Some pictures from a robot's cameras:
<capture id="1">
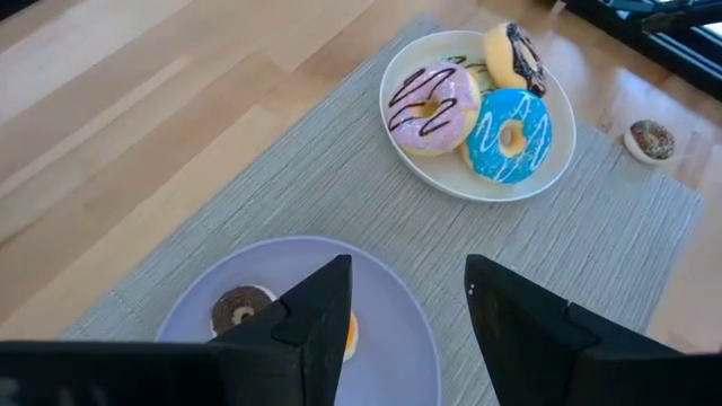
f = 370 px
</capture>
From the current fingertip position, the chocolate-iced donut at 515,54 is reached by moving 124 millimetres right, 72 millimetres up and 254 millimetres forward.
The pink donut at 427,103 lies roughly 246 millimetres from the fingertips.
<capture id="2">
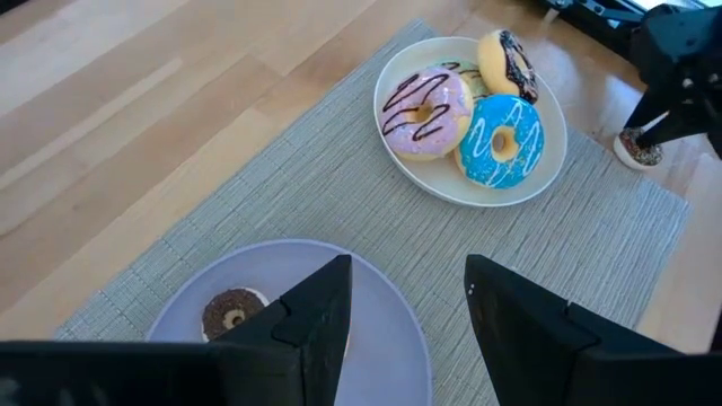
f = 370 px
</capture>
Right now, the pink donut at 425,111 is 240 millimetres from the gripper tips.
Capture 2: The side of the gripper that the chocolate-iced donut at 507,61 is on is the right.
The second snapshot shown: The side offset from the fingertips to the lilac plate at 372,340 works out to 4 millimetres left.
